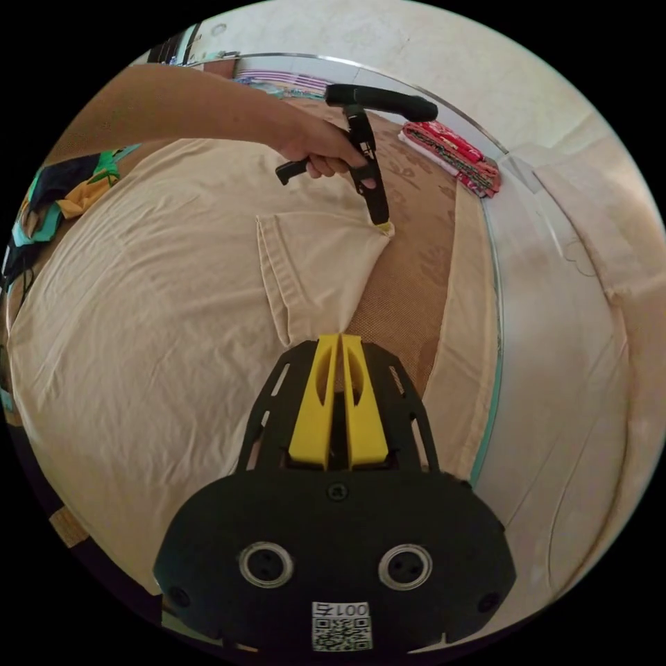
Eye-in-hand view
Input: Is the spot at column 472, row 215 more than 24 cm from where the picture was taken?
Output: yep
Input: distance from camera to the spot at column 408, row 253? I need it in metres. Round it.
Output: about 0.33 m
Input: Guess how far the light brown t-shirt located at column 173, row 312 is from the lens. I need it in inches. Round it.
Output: about 7 in
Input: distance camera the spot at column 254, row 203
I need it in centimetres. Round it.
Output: about 26 cm
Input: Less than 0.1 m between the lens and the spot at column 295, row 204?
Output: nope
